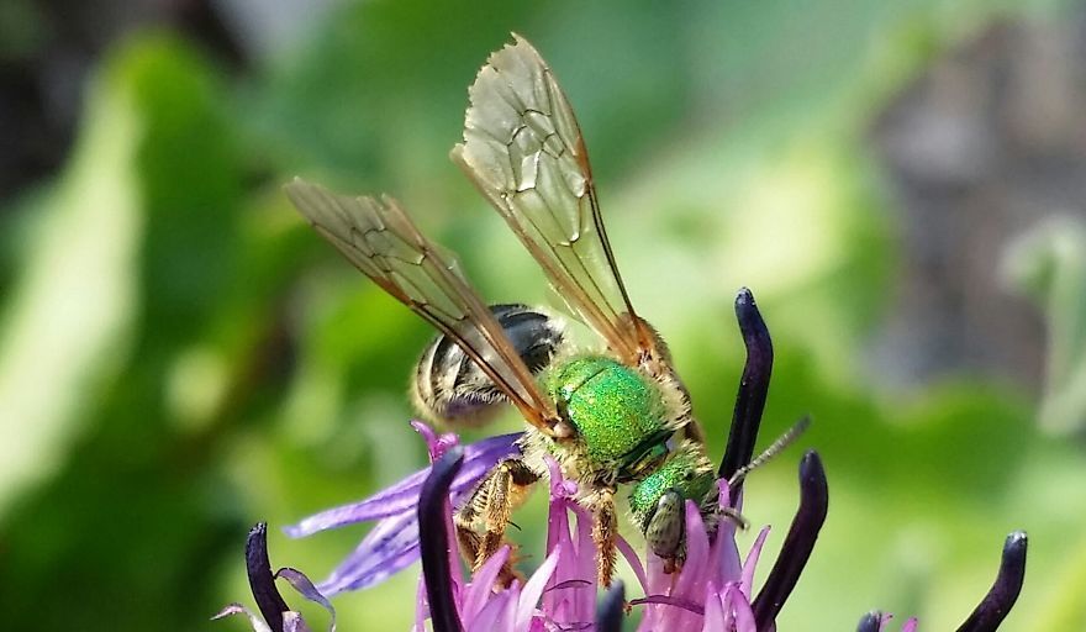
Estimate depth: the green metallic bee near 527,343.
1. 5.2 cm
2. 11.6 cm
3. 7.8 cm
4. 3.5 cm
1

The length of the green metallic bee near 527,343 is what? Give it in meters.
0.011 m

